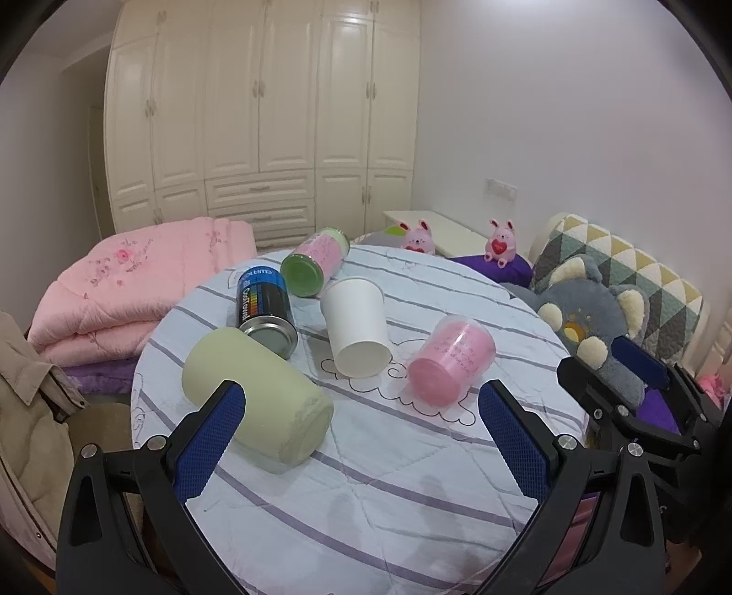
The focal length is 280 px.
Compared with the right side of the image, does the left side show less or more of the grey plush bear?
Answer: less
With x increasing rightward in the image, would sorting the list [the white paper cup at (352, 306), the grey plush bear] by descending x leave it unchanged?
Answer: no
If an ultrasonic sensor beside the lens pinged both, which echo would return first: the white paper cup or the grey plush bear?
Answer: the white paper cup
